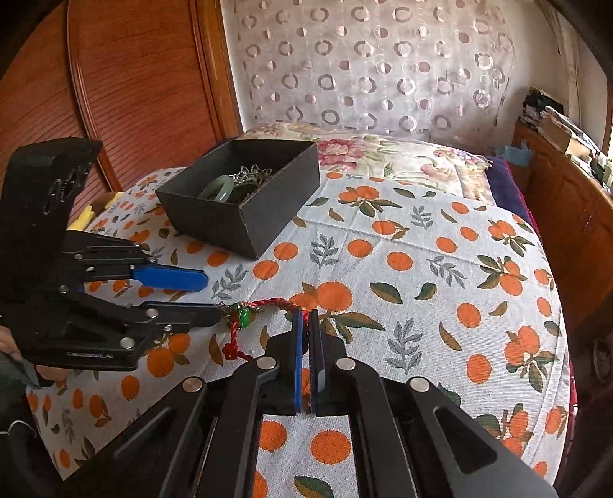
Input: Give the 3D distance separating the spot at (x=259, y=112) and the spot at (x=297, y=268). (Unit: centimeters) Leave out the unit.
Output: 225.7
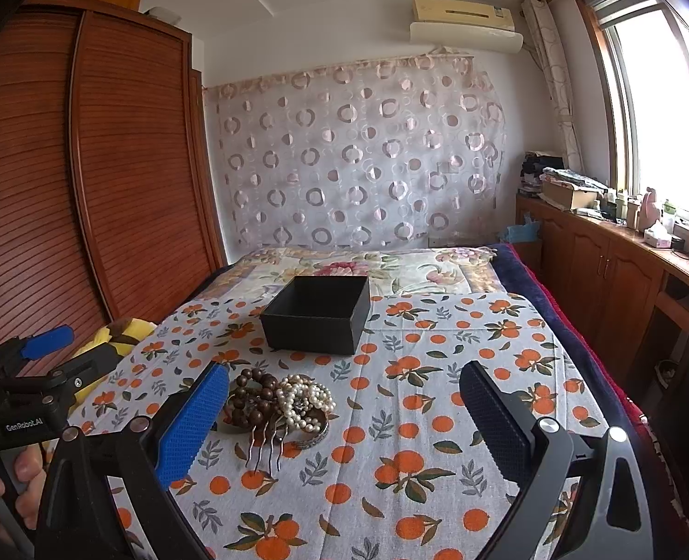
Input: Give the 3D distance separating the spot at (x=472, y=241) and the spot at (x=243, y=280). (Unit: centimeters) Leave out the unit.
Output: 171.3
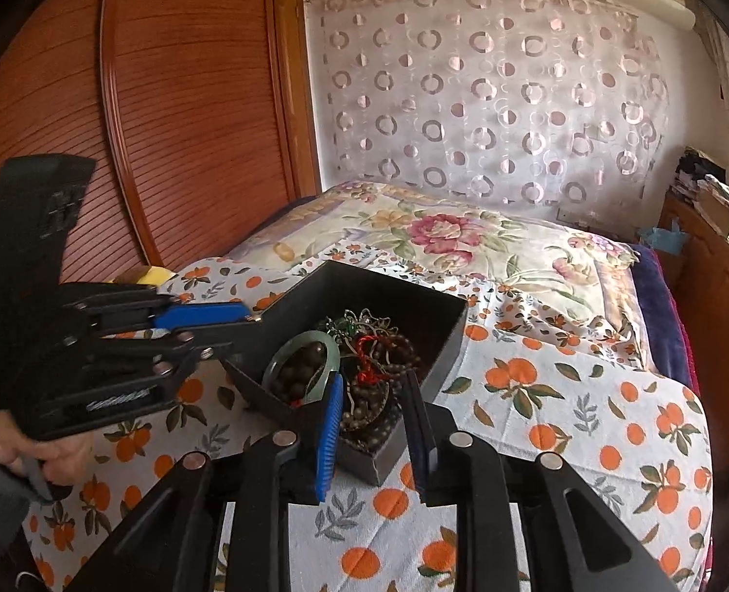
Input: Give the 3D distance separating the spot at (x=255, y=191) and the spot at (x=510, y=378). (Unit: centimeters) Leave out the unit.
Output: 113.4
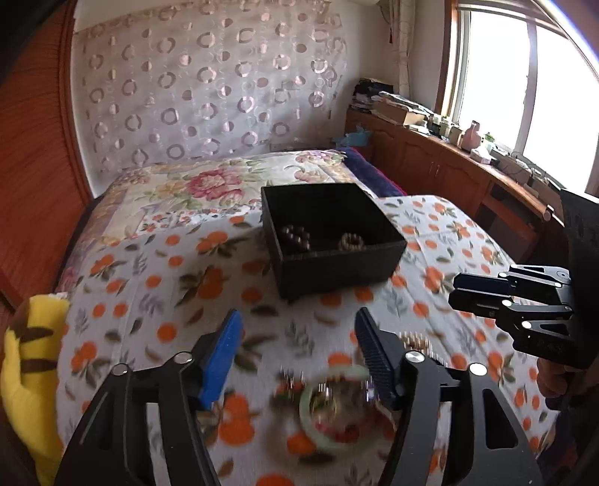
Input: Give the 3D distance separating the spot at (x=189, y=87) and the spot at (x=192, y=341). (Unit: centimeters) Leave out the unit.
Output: 193.0
